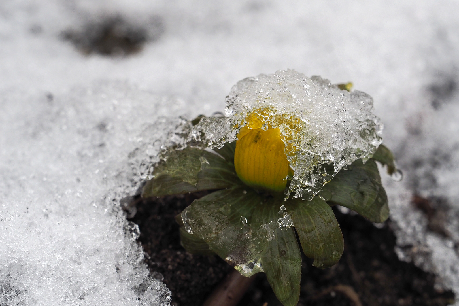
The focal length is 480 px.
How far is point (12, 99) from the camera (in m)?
0.165
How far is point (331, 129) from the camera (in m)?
0.112
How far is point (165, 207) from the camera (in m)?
0.138
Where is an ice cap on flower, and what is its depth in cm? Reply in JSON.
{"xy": [301, 123], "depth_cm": 10.9}
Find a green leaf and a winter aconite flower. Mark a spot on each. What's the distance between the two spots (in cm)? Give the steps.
Green leaf: pixel (190, 173), depth ≈ 12.1 cm
Winter aconite flower: pixel (261, 156), depth ≈ 11.2 cm
Gap across the image ≈ 1.8 cm
Depth gap = 12.1 − 11.2 = 0.9 cm
Total distance = √(gap across the image² + depth gap²) = √(1.8² + 0.9²) = 2.0 cm
